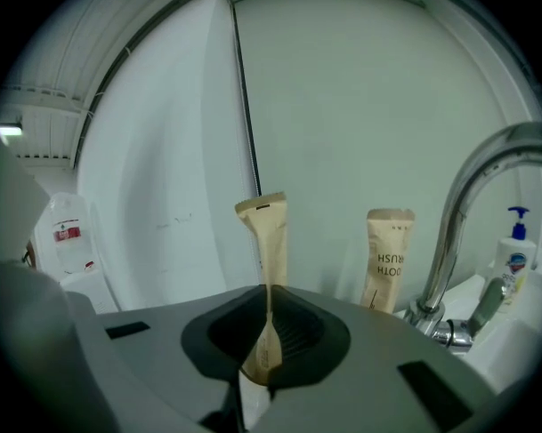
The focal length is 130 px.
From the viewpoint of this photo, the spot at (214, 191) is 198 millimeters away.
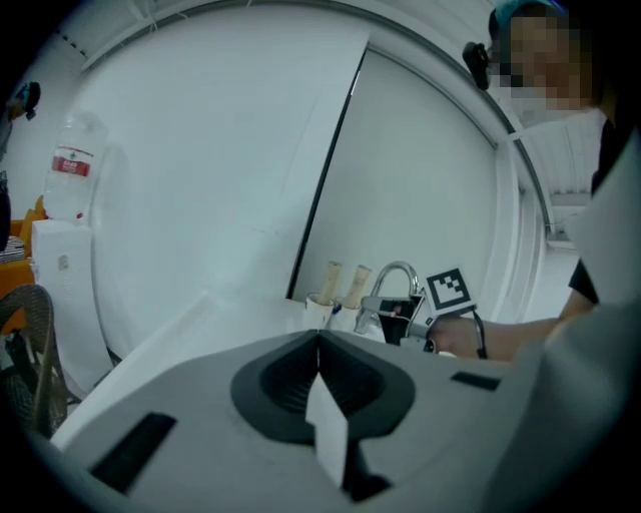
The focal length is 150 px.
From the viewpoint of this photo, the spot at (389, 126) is 621 millimeters away.
